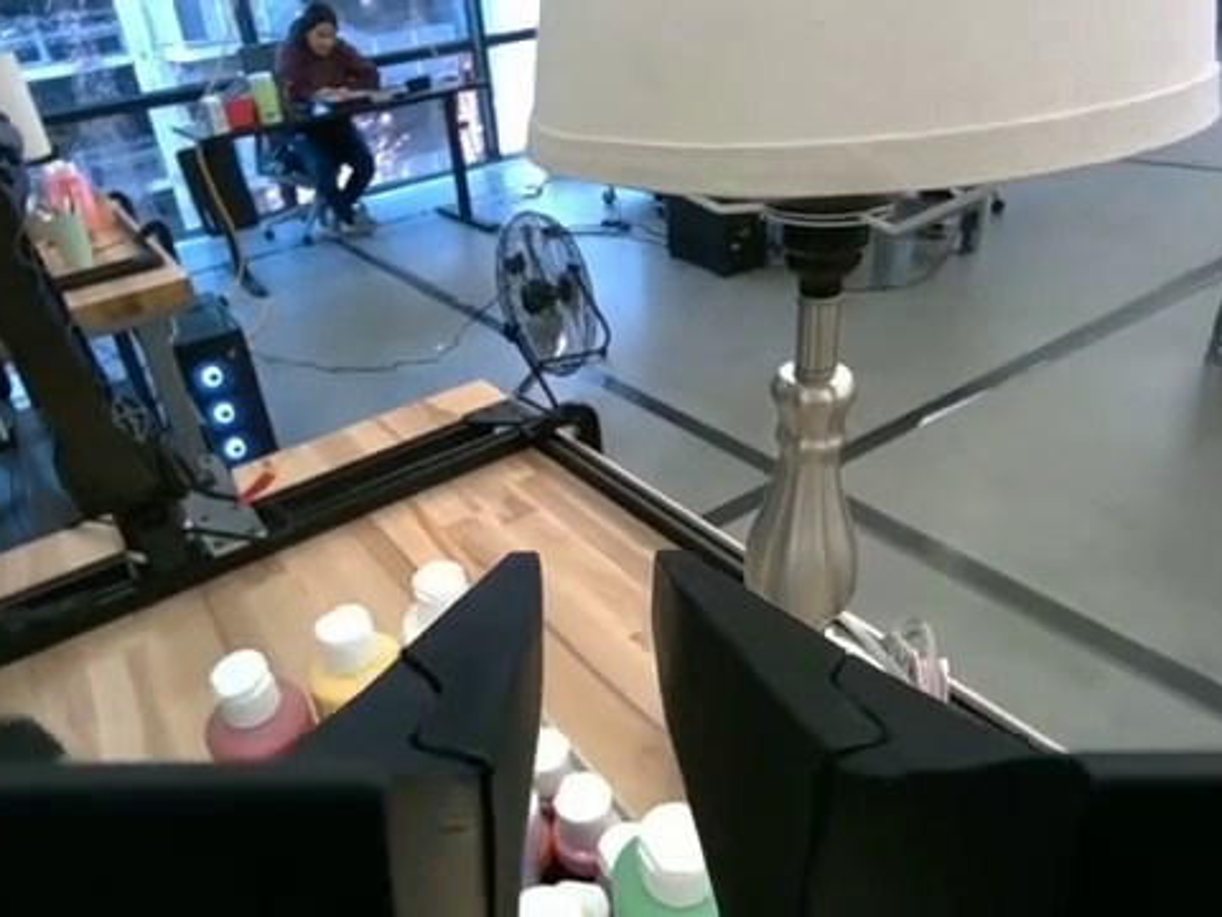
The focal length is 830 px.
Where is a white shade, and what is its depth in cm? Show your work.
Pixel: (706, 98)
Edge pixels: (535, 99), (1218, 99)
Size in pixels = 1218 - 535 = 683 px
True size ~ 21.7 cm
Distance from the camera = focal length * true size / size in pixels = 830 * 21.7 / 683 = 26.4 cm
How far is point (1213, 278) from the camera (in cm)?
308.4
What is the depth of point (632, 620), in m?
0.63
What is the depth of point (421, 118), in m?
4.86
